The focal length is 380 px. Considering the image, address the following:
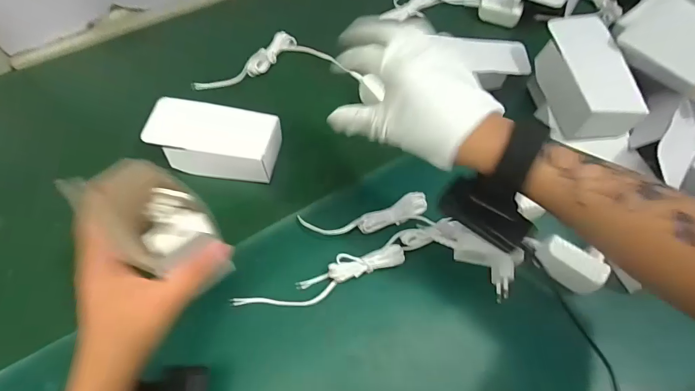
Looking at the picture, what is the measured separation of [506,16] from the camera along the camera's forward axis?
0.57m

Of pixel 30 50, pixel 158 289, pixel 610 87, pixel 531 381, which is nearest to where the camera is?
pixel 158 289

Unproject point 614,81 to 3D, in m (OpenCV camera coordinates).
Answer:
(0.293, -0.125, 0.419)

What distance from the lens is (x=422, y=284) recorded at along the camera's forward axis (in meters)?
0.38

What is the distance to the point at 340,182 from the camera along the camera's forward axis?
47.1 cm

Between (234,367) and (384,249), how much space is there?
17.7cm

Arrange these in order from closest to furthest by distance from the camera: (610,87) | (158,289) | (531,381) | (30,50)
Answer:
(158,289) → (531,381) → (610,87) → (30,50)

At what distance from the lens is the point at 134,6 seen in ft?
1.85

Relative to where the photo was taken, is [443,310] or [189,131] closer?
[443,310]

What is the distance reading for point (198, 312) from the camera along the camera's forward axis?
1.170 feet

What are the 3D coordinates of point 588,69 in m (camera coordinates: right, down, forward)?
(0.284, -0.149, 0.450)

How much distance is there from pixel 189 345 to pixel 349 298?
150 millimetres

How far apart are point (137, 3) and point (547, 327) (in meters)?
0.67

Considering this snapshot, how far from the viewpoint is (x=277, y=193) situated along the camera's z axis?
48.4 centimetres

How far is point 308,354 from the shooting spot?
357 millimetres

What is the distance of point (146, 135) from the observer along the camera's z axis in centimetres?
42.5

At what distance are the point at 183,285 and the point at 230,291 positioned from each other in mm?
113

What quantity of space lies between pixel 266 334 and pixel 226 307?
0.152ft

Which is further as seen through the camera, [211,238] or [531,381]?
[531,381]

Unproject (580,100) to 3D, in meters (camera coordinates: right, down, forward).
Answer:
(0.241, -0.099, 0.395)

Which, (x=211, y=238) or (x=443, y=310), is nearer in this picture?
(x=211, y=238)

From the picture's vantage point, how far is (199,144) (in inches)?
16.70

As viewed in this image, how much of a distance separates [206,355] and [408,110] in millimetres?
277
